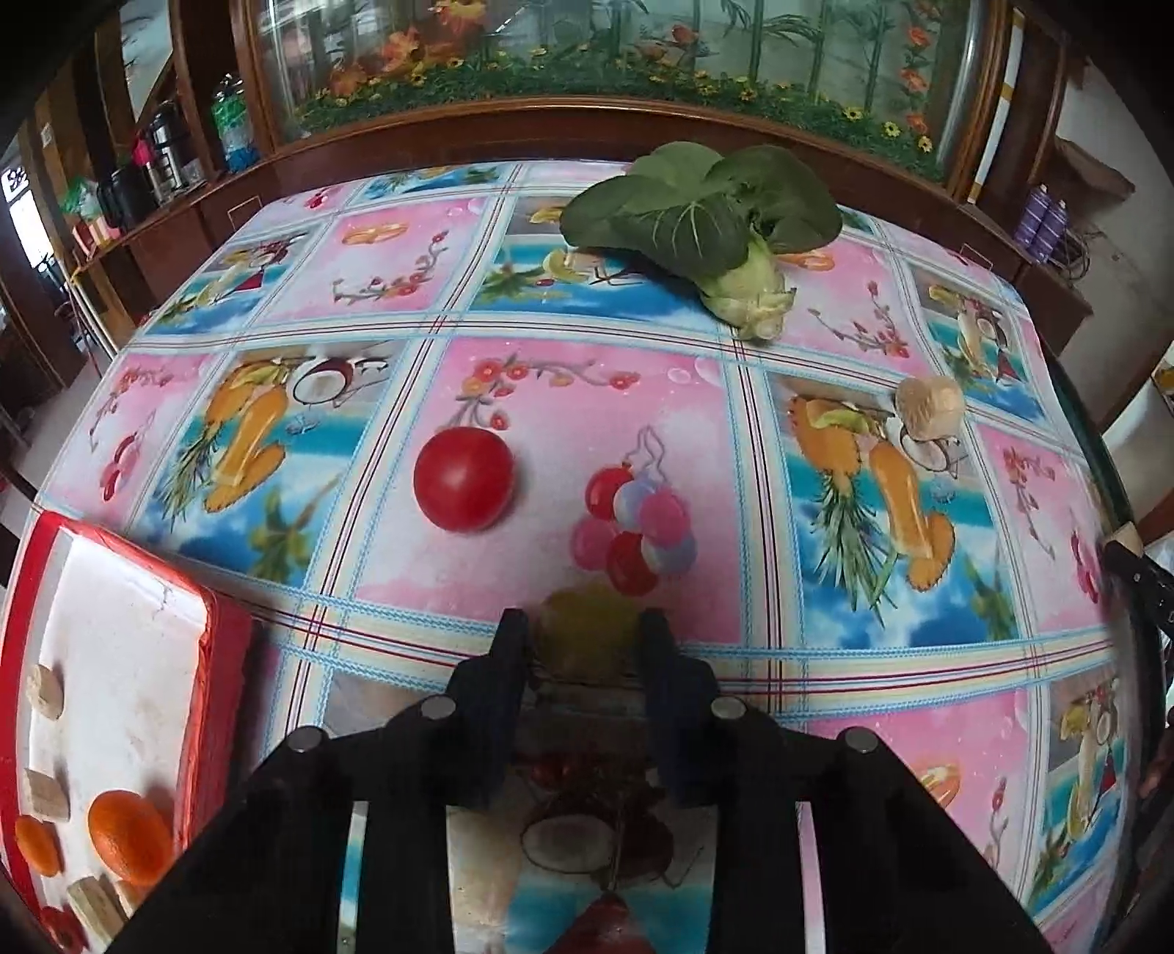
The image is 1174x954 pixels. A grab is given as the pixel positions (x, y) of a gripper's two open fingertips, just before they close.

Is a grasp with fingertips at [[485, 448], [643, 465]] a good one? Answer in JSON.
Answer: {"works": false, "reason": "finger_hits_object"}

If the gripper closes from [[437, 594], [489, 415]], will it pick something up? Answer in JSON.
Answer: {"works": true}

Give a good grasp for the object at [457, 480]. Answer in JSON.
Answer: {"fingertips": [[393, 525], [548, 467]]}

